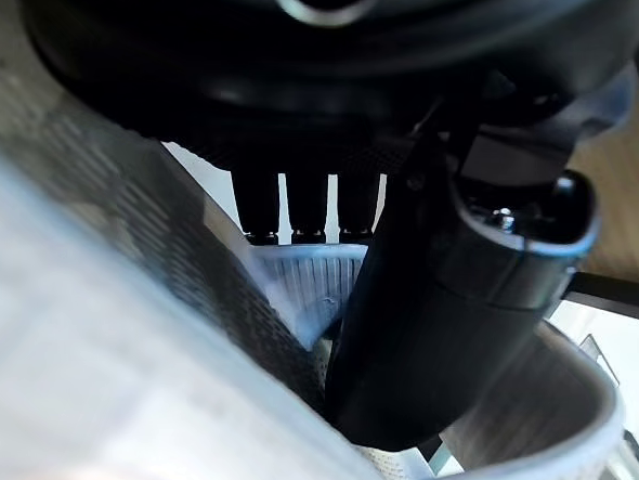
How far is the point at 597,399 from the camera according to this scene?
7.1cm

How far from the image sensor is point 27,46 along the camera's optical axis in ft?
0.217

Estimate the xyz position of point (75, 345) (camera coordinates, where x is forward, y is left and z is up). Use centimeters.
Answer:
(5.0, 3.5, -1.5)

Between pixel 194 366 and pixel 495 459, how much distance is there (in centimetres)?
7.9

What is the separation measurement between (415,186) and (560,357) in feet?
0.206

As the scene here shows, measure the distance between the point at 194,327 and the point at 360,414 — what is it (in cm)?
4.4

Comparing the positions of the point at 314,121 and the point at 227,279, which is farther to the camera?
the point at 227,279

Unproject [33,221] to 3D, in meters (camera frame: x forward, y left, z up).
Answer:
(0.053, 0.043, 0.003)

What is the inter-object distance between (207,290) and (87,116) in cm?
4.8

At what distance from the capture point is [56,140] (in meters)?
0.070

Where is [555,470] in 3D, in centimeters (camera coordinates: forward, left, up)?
(5.7, -4.3, -4.2)

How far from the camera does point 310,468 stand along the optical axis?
0.062m

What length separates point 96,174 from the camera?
0.075m

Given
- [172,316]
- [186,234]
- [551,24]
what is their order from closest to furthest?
[551,24] < [172,316] < [186,234]

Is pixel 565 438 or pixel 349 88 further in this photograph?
pixel 565 438

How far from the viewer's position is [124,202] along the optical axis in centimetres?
7.9

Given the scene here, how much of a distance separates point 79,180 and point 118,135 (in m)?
0.018

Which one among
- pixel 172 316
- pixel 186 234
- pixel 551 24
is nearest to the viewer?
pixel 551 24

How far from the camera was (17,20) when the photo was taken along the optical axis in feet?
0.214

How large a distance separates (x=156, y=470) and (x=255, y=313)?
58 millimetres

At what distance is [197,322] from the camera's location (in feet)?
0.212

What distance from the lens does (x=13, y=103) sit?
6.6cm

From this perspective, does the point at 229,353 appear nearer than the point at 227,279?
Yes
